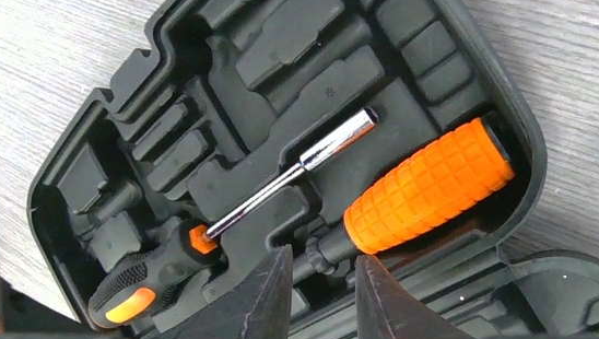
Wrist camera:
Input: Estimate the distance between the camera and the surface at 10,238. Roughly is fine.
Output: 355 mm
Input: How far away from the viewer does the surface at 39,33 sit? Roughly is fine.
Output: 298 mm
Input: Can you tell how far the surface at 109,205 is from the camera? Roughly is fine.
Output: 258 mm
